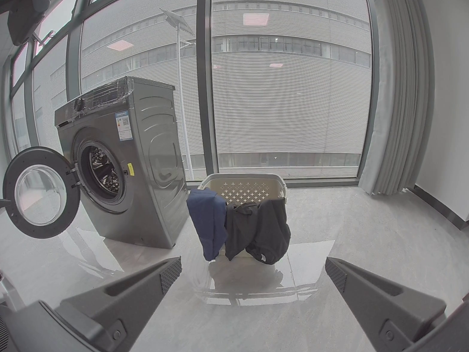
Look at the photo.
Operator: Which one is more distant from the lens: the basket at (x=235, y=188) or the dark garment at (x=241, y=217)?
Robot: the basket
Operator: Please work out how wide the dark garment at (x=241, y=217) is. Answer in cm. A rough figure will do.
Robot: 11 cm
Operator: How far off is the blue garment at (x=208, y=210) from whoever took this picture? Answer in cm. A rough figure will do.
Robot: 56 cm
